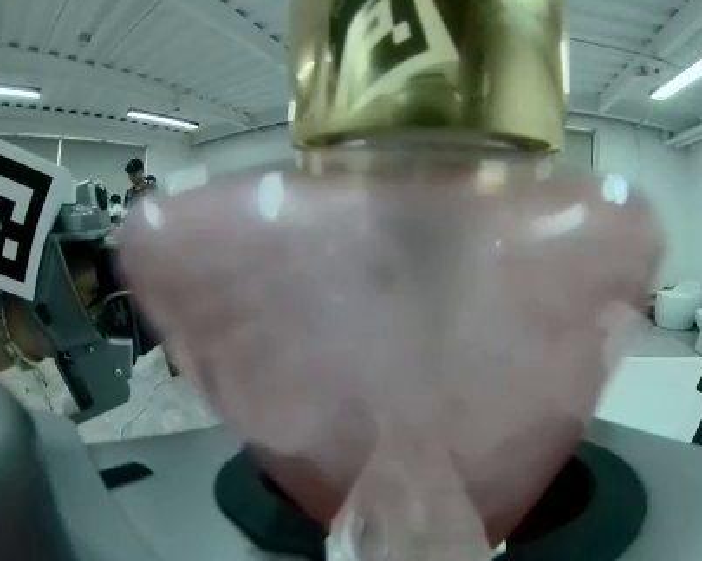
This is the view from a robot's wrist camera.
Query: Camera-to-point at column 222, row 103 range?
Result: 353cm
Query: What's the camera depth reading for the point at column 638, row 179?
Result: 182cm
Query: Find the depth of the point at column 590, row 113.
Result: 188cm
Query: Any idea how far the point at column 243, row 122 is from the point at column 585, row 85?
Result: 491cm
